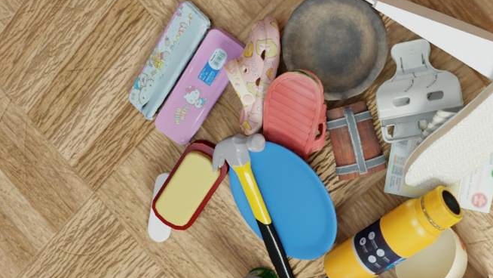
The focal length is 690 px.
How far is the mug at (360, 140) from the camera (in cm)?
107.5
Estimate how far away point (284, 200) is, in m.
1.140
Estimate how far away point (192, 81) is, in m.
1.163
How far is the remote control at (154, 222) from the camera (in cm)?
127.6
